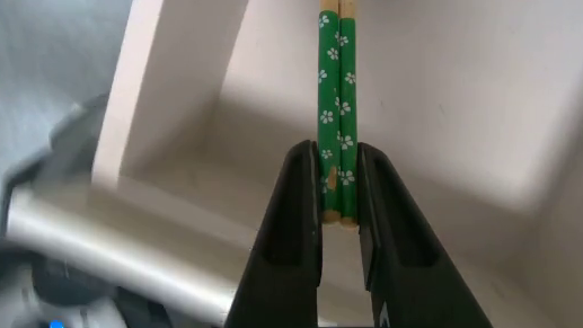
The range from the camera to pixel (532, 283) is 0.303 meters.
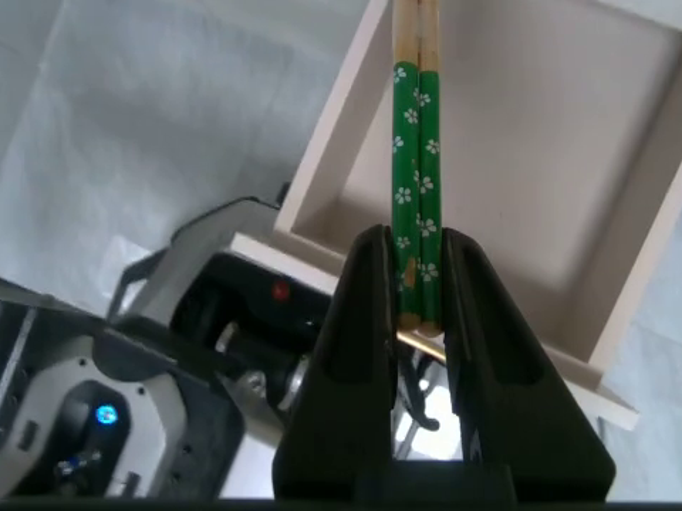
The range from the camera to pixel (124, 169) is 1.157 meters.
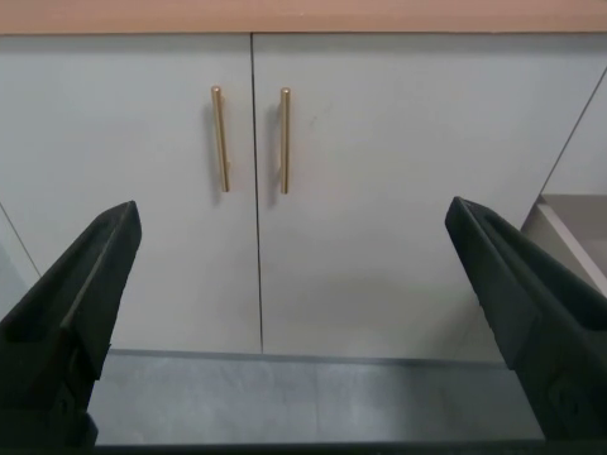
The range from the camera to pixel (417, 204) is 0.634 meters.
